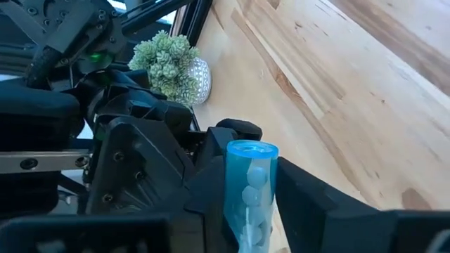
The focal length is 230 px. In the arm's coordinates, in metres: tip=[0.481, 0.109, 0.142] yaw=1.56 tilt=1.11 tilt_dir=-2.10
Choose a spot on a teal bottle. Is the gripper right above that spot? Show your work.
Teal bottle: pixel (249, 190)
Where the gripper would land: (398, 159)
Error right in the picture: about 0.009 m (measured in the arm's xy plane; from this camera angle, the point appears left of the landing spot)
Error up in the picture: about -0.009 m
Picture right, in the arm's axes = (cos(yaw), sin(yaw)) = (cos(1.56), sin(1.56)) = (0.011, 1.000)
Picture up, in the arm's axes = (-sin(yaw), cos(yaw)) = (-1.000, 0.011)
Move = error right * picture right + error up * picture up = 0.009 * (0.011, 1.000) + (-0.009) * (-1.000, 0.011) = (0.009, 0.009) m
Goal = tip + move = (0.481, 0.109) + (0.009, 0.009) = (0.490, 0.118) m
Length of the move = sqrt(0.009^2 + 0.009^2) = 0.013 m
Lined up (within 0.02 m)? 0.013 < 0.02, so yes
